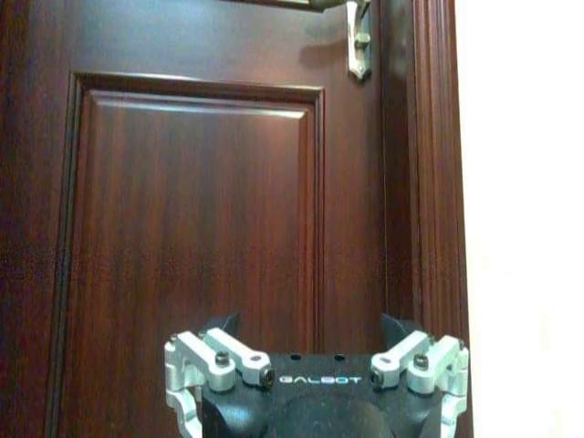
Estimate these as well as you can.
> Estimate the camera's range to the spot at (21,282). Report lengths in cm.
That's 46.8 cm.
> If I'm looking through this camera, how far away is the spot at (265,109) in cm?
About 54.6 cm from the camera.
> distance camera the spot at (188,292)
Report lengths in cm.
50.3 cm or so.
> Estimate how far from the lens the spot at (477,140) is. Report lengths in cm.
It's 48.0 cm away.
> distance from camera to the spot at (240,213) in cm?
Estimated at 52.5 cm.
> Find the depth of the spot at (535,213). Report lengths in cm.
About 48.2 cm from the camera.
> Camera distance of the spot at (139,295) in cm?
Close to 49.3 cm.
